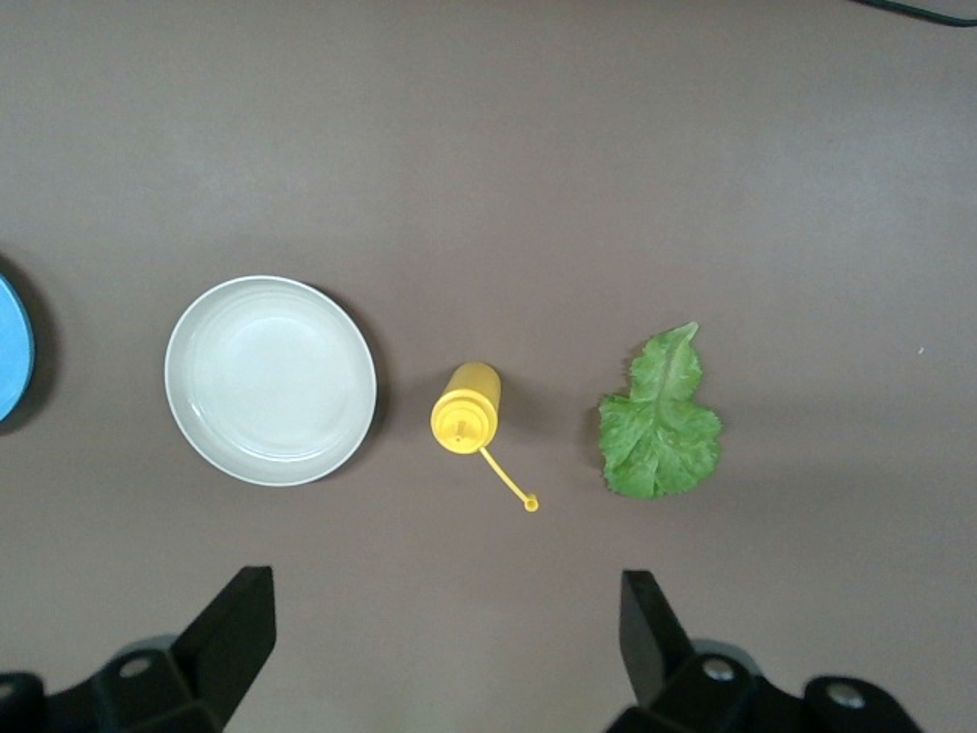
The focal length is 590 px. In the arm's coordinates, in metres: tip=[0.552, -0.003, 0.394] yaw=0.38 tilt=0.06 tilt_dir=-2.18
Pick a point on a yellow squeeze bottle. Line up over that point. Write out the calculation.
Yellow squeeze bottle: at (466, 411)
Going straight down, the gripper lands at: (497, 374)
Gap right in the picture ~ -0.018 m
Gap up in the picture ~ -0.007 m
Picture right, in the arm's axes = (cos(yaw), sin(yaw)) = (cos(0.38), sin(0.38)) = (0.929, 0.371)
Picture up, in the arm's axes = (-sin(yaw), cos(yaw)) = (-0.371, 0.929)
Move = gap right * picture right + gap up * picture up = -0.018 * (0.929, 0.371) + (-0.007) * (-0.371, 0.929) = (-0.014, -0.013) m
Target = tip + move = (0.552, -0.003) + (-0.014, -0.013) = (0.538, -0.016) m
Distance to move = sqrt((-0.014)**2 + (-0.013)**2) = 0.019 m
Lined up before moving (within 0.02 m)? 0.019 < 0.02, so yes
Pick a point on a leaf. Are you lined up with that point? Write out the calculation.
Leaf: at (660, 446)
Going straight down, the gripper lands at: (497, 374)
Gap right in the picture ~ 0.149 m
Gap up in the picture ~ -0.070 m
Picture right, in the arm's axes = (cos(yaw), sin(yaw)) = (cos(0.38), sin(0.38)) = (0.929, 0.371)
Picture up, in the arm's axes = (-sin(yaw), cos(yaw)) = (-0.371, 0.929)
Move = gap right * picture right + gap up * picture up = 0.149 * (0.929, 0.371) + (-0.070) * (-0.371, 0.929) = (0.164, -0.010) m
Target = tip + move = (0.552, -0.003) + (0.164, -0.010) = (0.716, -0.013) m
Distance to move = sqrt(0.164**2 + (-0.010)**2) = 0.164 m
Lined up (within 0.02 m)? 0.164 >= 0.02, so no
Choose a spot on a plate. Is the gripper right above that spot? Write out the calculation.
Plate: at (269, 362)
Going straight down, the gripper lands at: (497, 374)
Gap right in the picture ~ -0.217 m
Gap up in the picture ~ 0.008 m
Picture right, in the arm's axes = (cos(yaw), sin(yaw)) = (cos(0.38), sin(0.38)) = (0.929, 0.371)
Picture up, in the arm's axes = (-sin(yaw), cos(yaw)) = (-0.371, 0.929)
Move = gap right * picture right + gap up * picture up = -0.217 * (0.929, 0.371) + 0.008 * (-0.371, 0.929) = (-0.205, -0.073) m
Target = tip + move = (0.552, -0.003) + (-0.205, -0.073) = (0.347, -0.076) m
Distance to move = sqrt((-0.205)**2 + (-0.073)**2) = 0.218 m
Lined up (within 0.02 m)? 0.218 >= 0.02, so no
